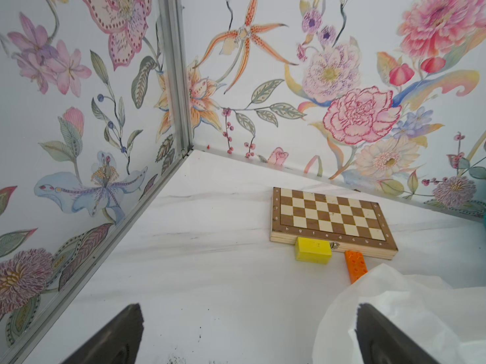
Relative to the chessboard at pixel column 343, row 221, how far left/right, up/down and forward/back is the yellow block at pixel column 313, row 251, using the camera's directions? Answer in centimeters. Positive means right and up and forward. [-7.8, -4.3, -5.6]
Where the yellow block at pixel column 313, row 251 currently is, that's where the small orange block at pixel column 355, row 259 should go; what's the move in the camera's left/right, up/down and forward/back directions? Answer in centimeters. Positive means right and up and forward. [-8.2, 1.8, -1.5]
